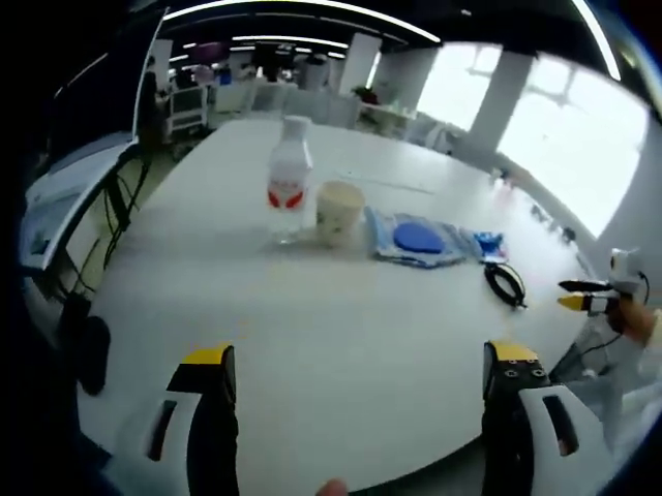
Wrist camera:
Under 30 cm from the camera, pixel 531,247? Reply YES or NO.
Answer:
NO.
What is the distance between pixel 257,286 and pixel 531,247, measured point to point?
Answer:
Approx. 82.7 cm.
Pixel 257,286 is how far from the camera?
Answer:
Approx. 25.1 cm.
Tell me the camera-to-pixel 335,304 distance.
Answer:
Approx. 26.4 cm.
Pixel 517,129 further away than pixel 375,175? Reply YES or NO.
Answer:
YES.
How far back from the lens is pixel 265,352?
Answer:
Approx. 19.7 cm.
